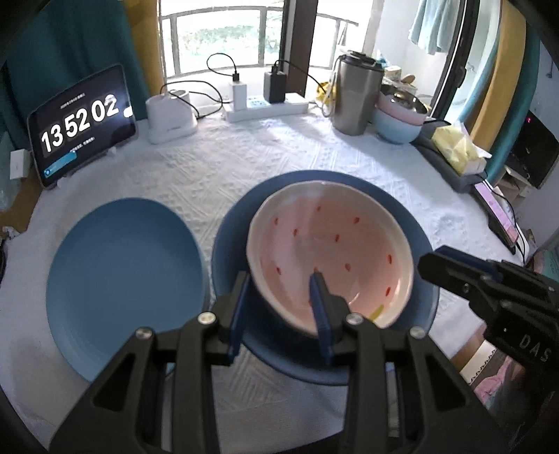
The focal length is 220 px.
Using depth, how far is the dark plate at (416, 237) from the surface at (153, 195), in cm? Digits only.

31.4

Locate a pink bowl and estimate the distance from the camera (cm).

(328, 251), 16.8 centimeters

